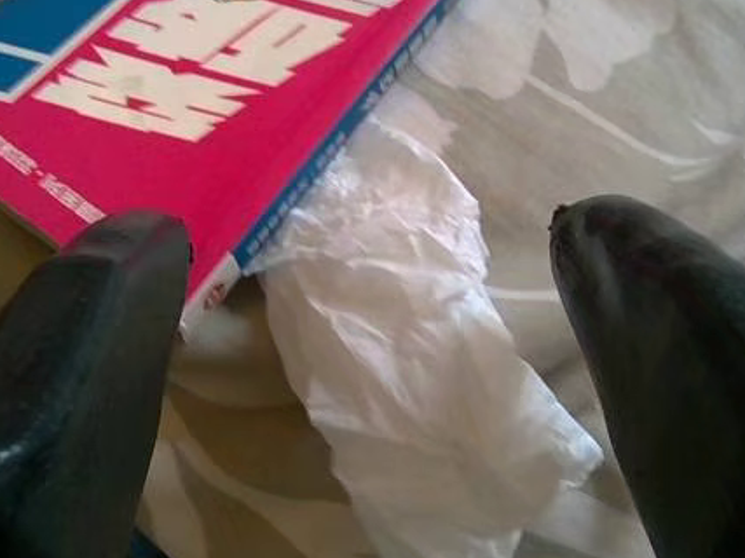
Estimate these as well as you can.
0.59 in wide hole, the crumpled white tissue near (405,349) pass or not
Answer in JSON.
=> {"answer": false}
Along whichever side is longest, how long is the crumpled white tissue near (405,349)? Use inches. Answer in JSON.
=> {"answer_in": 3.0}
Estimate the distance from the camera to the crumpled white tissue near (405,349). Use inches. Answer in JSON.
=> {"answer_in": 4.8}
